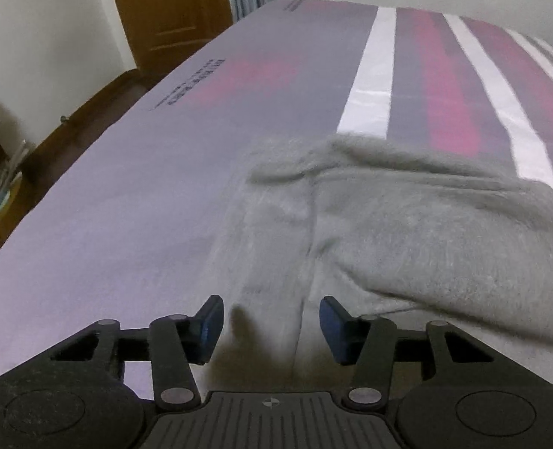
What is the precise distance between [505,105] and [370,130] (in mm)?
240

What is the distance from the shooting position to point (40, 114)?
1.338m

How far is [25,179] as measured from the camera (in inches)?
49.45

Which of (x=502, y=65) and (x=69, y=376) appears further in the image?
(x=502, y=65)

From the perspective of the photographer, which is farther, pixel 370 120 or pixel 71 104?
pixel 71 104

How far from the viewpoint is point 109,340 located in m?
0.076

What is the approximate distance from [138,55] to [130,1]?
385 mm

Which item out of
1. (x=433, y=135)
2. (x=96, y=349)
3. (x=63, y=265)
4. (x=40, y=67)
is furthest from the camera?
(x=40, y=67)

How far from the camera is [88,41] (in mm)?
1444

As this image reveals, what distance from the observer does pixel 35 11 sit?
3.411ft

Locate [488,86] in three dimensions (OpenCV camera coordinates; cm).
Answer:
(34.7, -22.0, 39.7)

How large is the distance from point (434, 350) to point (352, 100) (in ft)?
1.274

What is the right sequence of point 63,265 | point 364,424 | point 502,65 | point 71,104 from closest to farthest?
point 364,424
point 63,265
point 502,65
point 71,104

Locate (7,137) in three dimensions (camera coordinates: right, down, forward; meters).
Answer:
(-1.402, -0.454, 1.178)

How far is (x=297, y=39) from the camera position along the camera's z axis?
601 mm

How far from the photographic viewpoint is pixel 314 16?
73.3cm

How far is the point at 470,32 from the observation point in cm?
58.4

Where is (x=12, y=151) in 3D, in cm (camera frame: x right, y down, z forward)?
(-140.1, -38.7, 123.4)

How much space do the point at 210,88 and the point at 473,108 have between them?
0.404 meters

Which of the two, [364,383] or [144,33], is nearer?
[364,383]

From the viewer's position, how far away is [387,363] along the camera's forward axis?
7.1 centimetres

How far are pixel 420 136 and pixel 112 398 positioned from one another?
37.2cm

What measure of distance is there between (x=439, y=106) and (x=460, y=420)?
422 mm
